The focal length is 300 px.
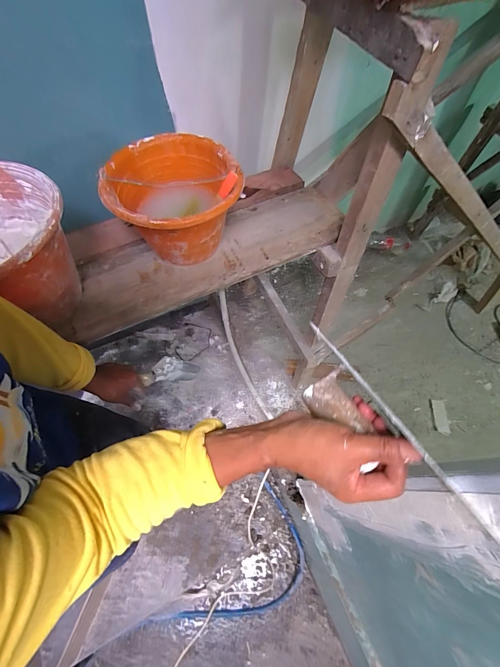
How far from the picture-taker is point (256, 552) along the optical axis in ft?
4.815

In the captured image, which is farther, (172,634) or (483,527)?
(172,634)

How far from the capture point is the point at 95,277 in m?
0.656

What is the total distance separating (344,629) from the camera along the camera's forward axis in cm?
136.0

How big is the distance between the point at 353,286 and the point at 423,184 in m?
0.593

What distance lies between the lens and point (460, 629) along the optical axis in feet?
1.291

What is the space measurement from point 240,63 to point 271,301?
0.669 meters

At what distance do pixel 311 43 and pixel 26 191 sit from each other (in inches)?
24.07

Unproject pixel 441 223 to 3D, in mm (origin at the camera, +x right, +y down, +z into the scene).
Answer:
(1090, -629, 1729)

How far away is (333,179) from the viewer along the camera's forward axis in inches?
29.33

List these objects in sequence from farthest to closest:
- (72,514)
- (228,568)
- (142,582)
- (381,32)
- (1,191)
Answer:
(228,568), (142,582), (1,191), (381,32), (72,514)

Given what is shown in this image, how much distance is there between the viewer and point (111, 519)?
31.0 cm

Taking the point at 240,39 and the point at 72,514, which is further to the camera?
the point at 240,39

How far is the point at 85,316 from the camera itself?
0.585 meters

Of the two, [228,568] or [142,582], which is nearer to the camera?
[142,582]

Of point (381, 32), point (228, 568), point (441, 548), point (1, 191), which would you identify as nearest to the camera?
point (441, 548)

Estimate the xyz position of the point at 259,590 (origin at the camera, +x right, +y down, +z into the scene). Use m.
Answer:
(0.042, 1.192, 1.410)

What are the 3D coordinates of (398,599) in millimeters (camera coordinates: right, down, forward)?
(279, 500, 570)

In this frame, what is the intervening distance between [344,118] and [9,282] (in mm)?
1115

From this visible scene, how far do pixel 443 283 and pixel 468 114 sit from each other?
27.64 inches

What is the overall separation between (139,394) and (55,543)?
1.531 feet

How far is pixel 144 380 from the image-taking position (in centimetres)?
72.9

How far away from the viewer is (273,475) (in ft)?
4.496
